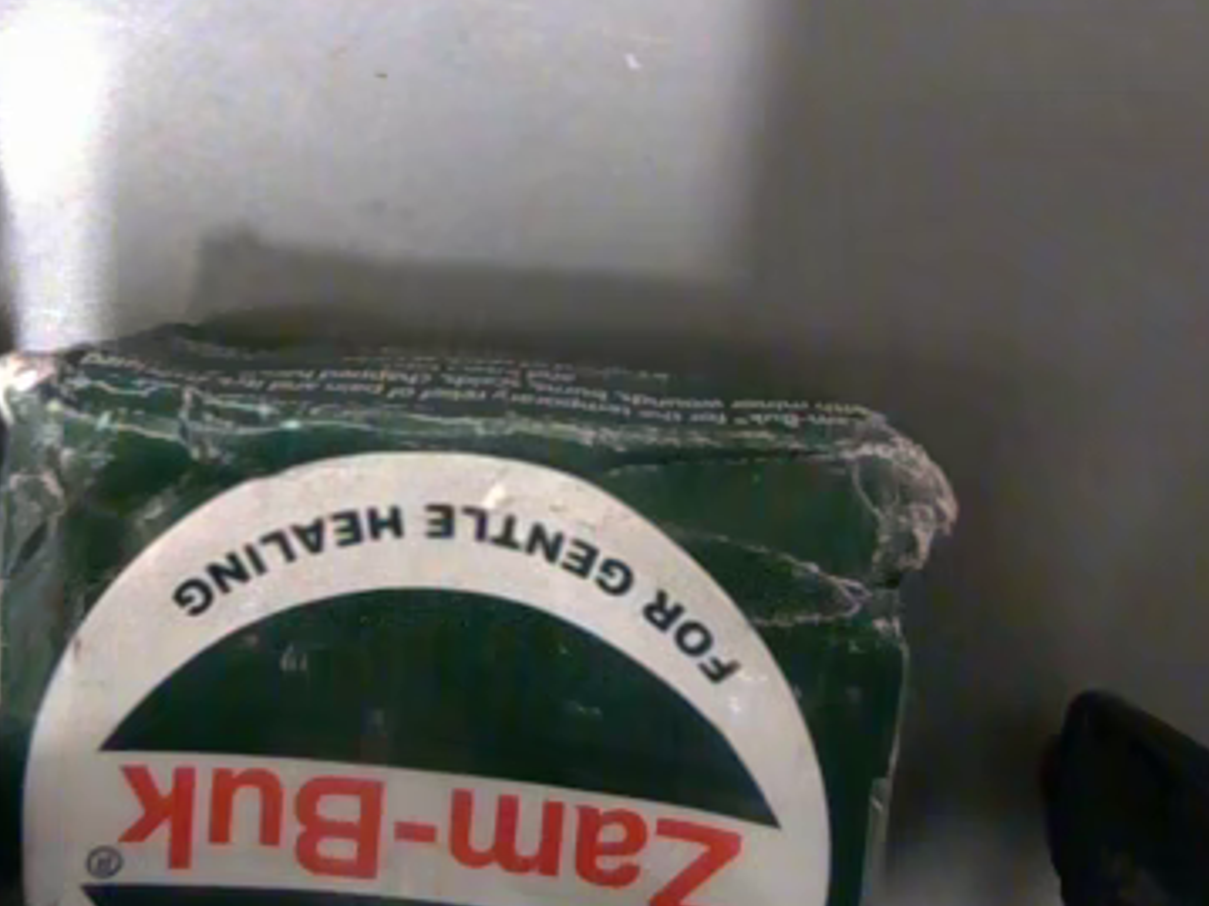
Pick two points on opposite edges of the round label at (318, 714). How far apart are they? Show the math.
Real size ≈ 4.9 cm
Opposite edges: (37, 716), (799, 712)
Size in pixels = √((799 − 37)² + (716 − 712)²) = 762 px
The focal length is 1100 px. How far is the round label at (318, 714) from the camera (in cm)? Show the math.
Depth = focal length × real size / size in pixels = 1100 × 4.9 / 762 = 7.1 cm
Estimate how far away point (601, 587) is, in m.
0.069
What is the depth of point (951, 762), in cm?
9.8
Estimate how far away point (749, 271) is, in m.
0.096
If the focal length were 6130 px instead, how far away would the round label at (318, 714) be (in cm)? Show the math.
Depth = focal length × real size / size in pixels = 6130 × 4.9 / 762 = 39.4 cm
